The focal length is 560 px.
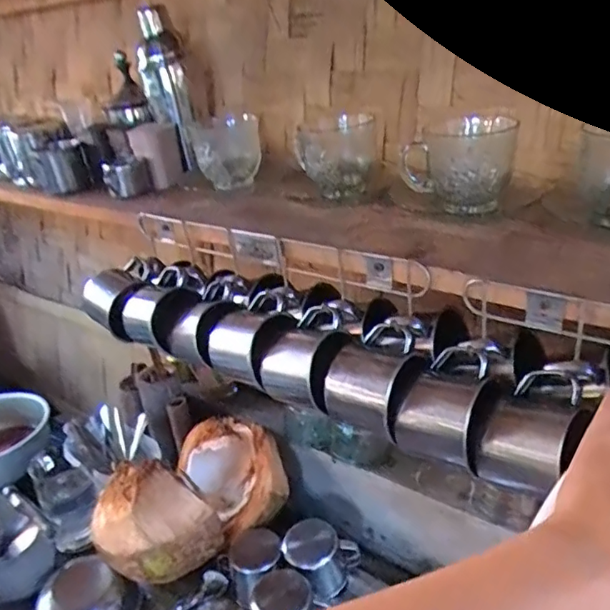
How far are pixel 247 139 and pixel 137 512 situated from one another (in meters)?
0.450

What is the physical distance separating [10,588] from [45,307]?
2.148ft

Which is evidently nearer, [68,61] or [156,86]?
[156,86]

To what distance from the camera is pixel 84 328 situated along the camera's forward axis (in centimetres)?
119.4

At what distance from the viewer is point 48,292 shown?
4.456ft

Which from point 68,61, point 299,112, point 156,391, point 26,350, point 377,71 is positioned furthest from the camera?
point 26,350

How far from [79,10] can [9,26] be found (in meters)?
0.212

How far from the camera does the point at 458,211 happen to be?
0.506 m

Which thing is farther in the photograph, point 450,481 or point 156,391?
point 156,391

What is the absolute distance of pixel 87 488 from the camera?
2.497ft

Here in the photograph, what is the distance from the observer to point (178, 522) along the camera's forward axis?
0.617m

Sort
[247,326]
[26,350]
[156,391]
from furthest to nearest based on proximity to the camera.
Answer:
[26,350]
[156,391]
[247,326]

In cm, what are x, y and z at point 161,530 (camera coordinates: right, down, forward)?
(-15.7, 24.7, 61.1)

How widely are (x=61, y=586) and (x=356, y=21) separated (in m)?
0.741

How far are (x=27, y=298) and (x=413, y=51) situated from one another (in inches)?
40.15

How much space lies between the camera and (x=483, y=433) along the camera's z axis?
1.286 feet

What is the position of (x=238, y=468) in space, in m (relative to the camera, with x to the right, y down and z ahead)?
(-0.093, 0.231, 0.785)

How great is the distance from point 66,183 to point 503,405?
0.646 metres

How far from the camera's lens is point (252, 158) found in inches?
26.30

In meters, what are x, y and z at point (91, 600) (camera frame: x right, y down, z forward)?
(-0.248, 0.343, 0.647)

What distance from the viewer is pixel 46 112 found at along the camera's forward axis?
3.391 ft

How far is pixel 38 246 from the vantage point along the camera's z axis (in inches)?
47.71

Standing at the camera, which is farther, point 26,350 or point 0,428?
point 26,350
